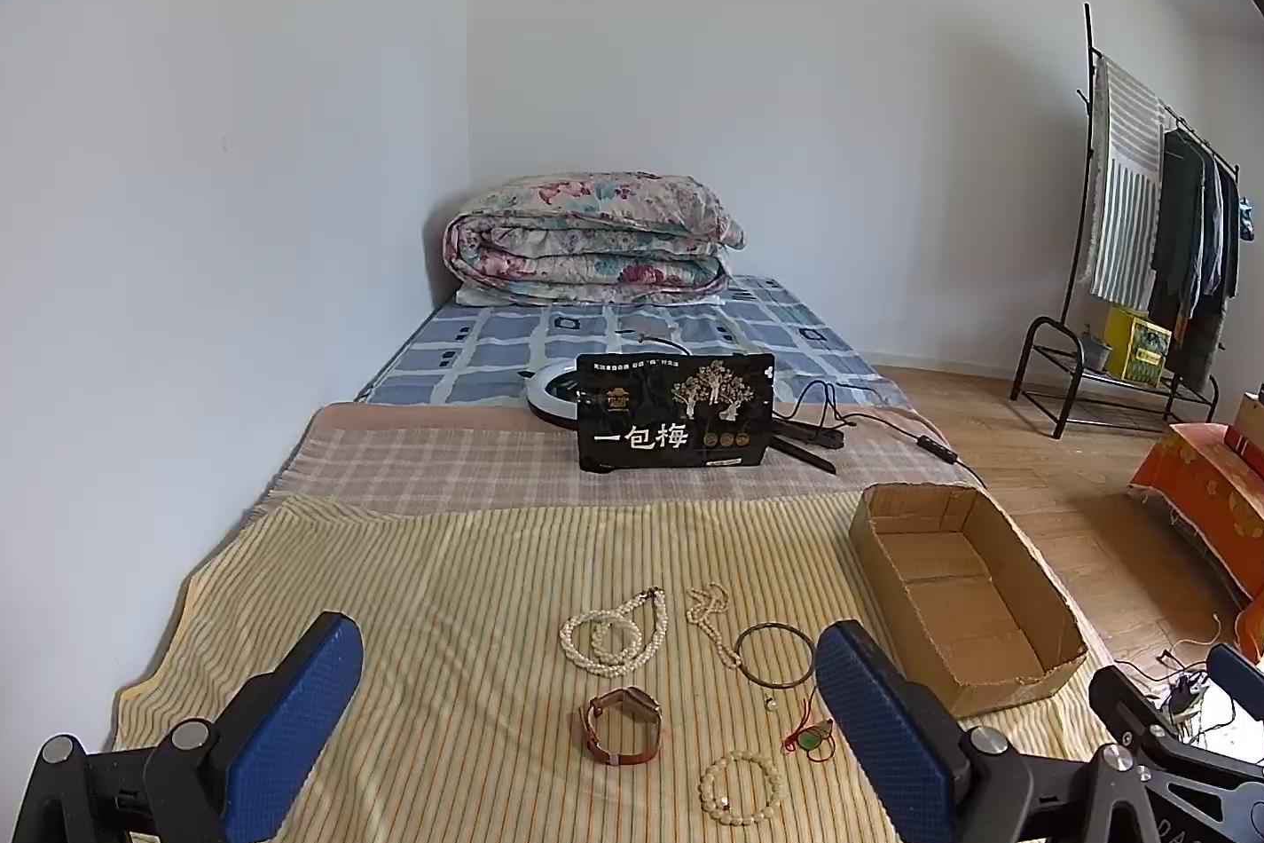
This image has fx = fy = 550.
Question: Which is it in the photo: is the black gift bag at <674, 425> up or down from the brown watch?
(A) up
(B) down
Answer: A

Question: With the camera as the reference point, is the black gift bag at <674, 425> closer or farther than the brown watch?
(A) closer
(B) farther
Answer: B

